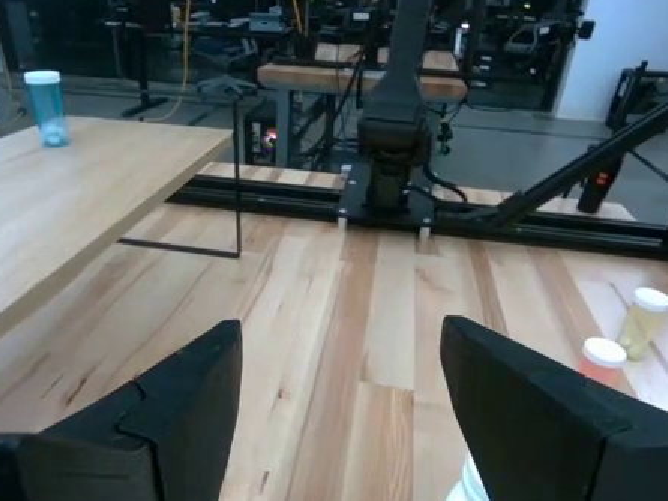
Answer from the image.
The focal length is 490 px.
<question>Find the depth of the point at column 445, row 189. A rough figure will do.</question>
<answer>74 cm</answer>
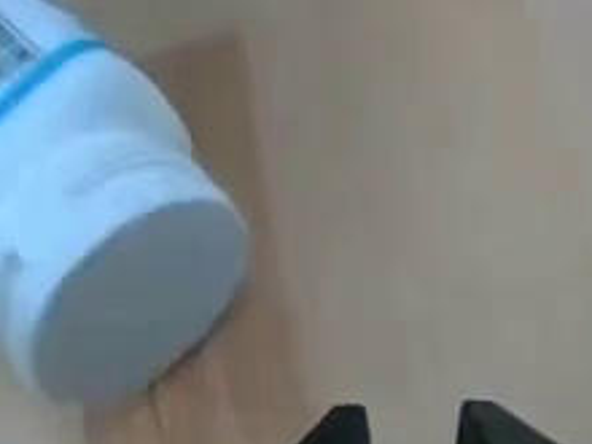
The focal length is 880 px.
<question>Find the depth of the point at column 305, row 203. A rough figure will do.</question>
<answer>16 cm</answer>
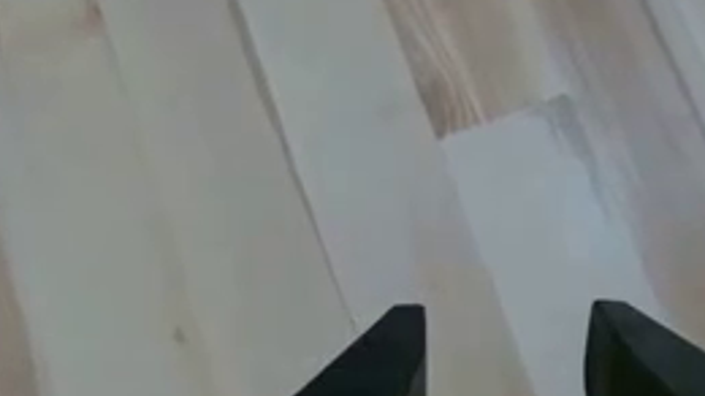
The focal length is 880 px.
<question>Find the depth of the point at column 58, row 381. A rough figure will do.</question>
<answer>27 cm</answer>
